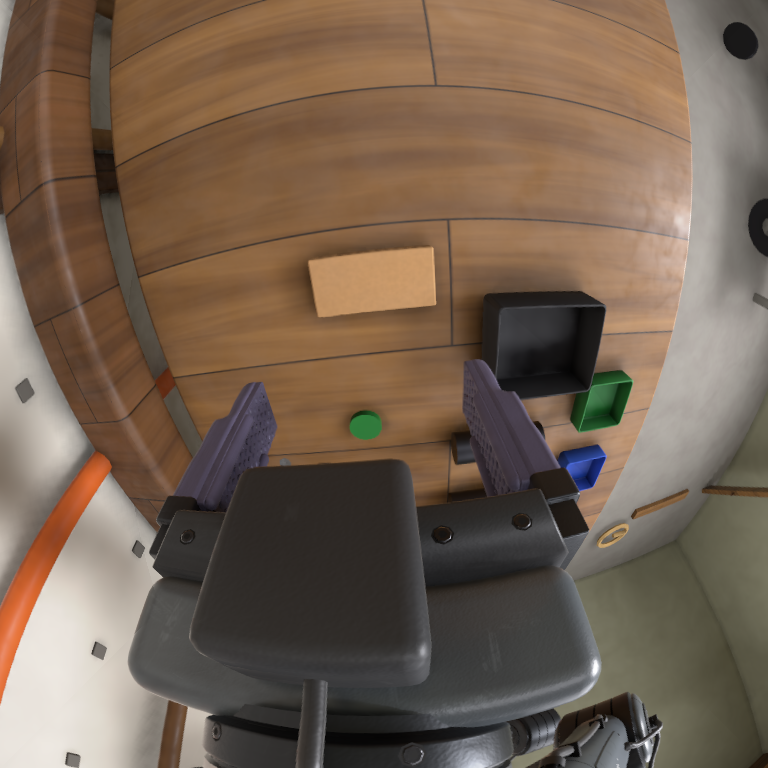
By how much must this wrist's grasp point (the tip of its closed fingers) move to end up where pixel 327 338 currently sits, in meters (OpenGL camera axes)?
(-0.052, 0.055, -0.198)

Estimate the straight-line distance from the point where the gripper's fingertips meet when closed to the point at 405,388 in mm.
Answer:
237

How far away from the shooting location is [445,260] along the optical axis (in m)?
0.32

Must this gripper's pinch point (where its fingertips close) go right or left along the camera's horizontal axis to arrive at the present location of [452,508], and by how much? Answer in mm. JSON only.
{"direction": "right", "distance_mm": 25}

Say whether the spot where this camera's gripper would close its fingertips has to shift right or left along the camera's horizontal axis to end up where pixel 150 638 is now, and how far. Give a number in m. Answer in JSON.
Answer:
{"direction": "left", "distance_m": 0.038}

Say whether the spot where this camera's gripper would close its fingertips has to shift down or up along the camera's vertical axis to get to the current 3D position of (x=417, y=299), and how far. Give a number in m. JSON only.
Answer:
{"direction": "up", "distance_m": 0.089}

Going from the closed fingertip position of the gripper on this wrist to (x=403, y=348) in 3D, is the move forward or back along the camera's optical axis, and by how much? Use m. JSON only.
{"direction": "forward", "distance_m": 0.207}

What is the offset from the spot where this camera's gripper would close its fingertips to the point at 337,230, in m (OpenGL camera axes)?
(-0.036, 0.155, -0.138)

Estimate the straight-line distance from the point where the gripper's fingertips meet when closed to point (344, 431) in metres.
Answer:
0.28

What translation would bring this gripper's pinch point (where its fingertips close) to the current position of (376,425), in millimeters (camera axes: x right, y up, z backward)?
(0, -46, -249)

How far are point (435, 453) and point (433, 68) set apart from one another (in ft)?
1.52

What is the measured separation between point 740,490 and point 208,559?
356.0 cm

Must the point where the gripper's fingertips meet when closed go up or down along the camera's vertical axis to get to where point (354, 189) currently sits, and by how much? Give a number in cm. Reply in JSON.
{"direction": "up", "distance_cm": 18.9}

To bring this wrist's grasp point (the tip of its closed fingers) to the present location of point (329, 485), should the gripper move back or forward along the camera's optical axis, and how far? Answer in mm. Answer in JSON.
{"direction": "back", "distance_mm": 107}

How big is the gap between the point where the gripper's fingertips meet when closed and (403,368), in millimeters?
224

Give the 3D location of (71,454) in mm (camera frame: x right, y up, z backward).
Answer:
(-438, -99, -310)

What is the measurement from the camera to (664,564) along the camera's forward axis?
2.38m

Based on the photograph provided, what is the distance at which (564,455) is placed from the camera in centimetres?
45.3

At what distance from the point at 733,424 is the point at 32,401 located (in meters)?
3.59

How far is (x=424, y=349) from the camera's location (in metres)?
0.37
